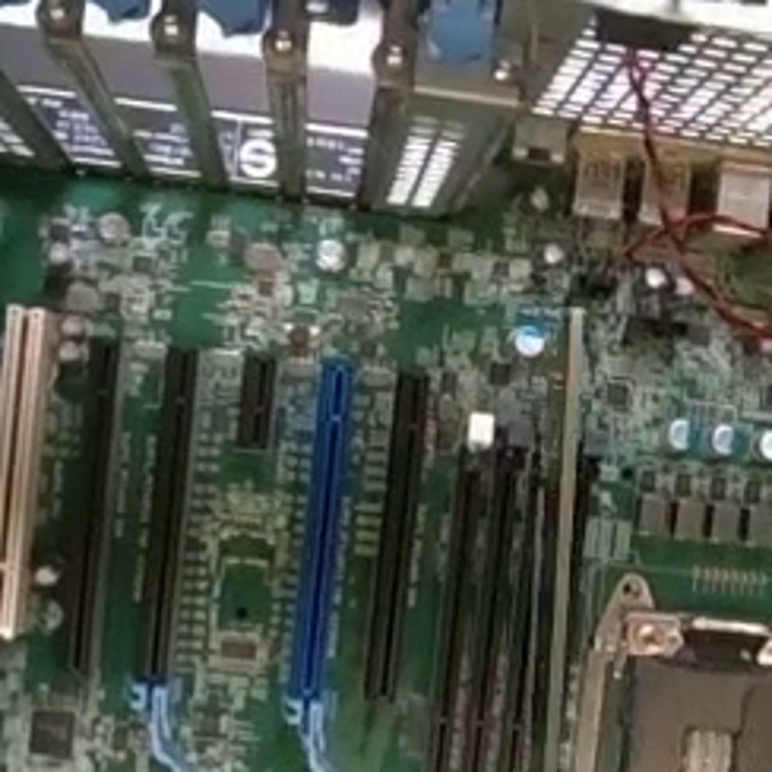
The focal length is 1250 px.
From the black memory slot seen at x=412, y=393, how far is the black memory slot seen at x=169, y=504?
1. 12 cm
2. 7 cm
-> 2
